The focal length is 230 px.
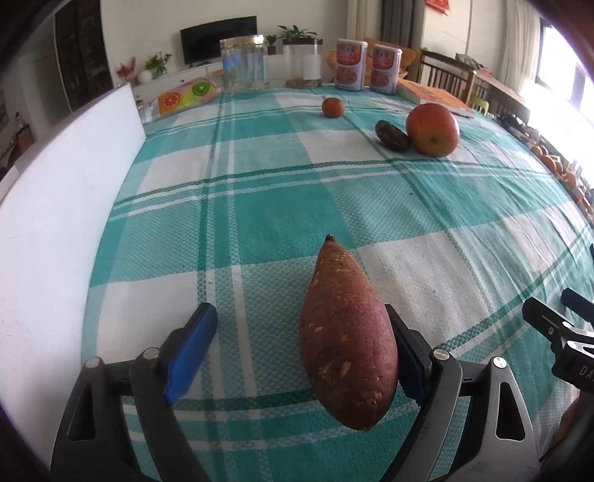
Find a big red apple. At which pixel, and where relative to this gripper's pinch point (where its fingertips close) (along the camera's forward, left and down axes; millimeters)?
(433, 129), offset (62, -151, -162)

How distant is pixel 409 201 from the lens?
17.3 centimetres

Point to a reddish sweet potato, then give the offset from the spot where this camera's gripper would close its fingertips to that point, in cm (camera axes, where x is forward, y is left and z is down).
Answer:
[347,336], offset (-5.8, -1.8, -0.4)

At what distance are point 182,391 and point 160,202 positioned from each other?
0.545ft

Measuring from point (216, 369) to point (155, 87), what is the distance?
293.4cm

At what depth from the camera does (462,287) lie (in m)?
0.122

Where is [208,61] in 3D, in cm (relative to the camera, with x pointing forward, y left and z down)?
(183.8, 97.4, -209.5)

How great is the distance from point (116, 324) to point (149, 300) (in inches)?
1.22

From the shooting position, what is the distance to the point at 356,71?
35.7 centimetres

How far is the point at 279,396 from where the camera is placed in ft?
0.300

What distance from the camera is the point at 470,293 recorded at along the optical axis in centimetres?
11.8

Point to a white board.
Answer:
(56, 208)

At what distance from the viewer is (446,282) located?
12.5 cm

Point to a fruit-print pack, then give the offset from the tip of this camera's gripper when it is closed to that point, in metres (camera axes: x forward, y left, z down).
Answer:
(186,95), offset (0.191, 0.199, -0.313)

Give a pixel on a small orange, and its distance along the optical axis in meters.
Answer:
(332,106), 0.268 meters

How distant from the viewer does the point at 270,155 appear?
0.214 metres

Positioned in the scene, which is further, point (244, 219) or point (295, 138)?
point (295, 138)

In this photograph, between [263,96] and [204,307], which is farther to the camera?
[263,96]

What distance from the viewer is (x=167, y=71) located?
5.827 ft

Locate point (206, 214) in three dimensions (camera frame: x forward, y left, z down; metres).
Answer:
(0.164, 0.066, -0.023)

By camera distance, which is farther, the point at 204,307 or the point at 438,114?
the point at 438,114

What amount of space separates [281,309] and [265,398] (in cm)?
4.9

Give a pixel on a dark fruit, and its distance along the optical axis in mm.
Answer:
[392,135], 216 mm
